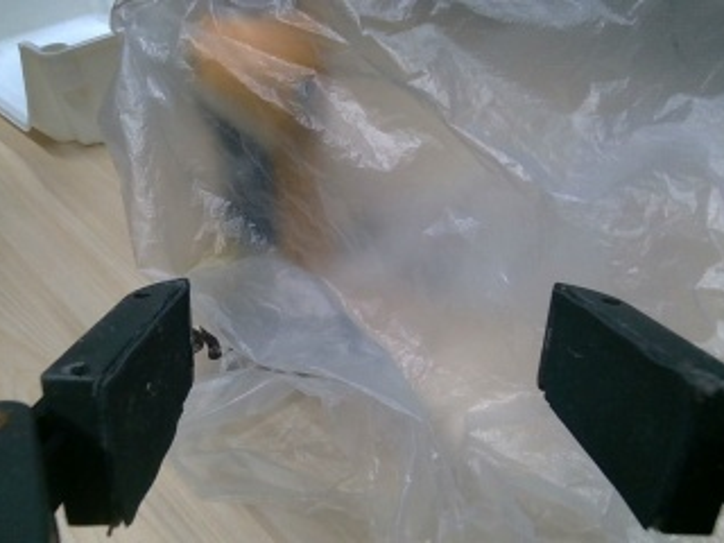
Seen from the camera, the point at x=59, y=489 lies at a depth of 0.06 meters.
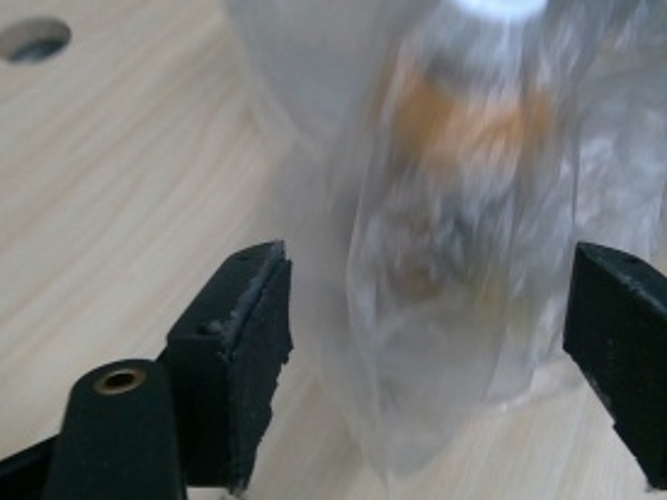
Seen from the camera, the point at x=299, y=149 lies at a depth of 0.32 meters.
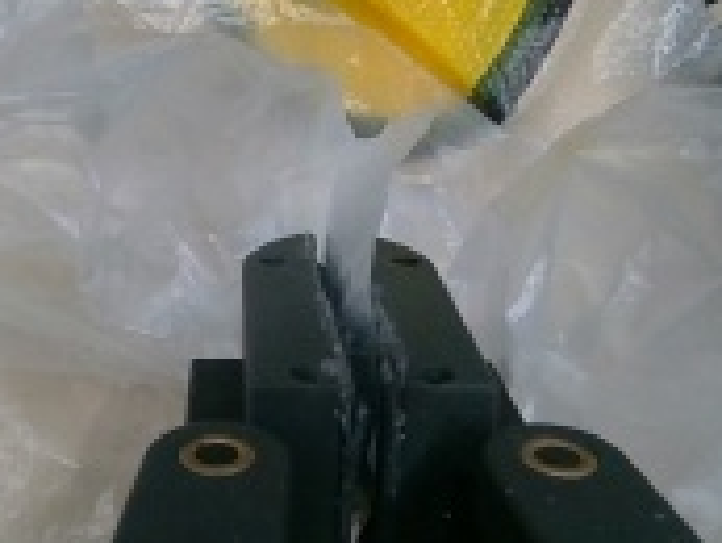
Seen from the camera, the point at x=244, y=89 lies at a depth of 0.11 meters.
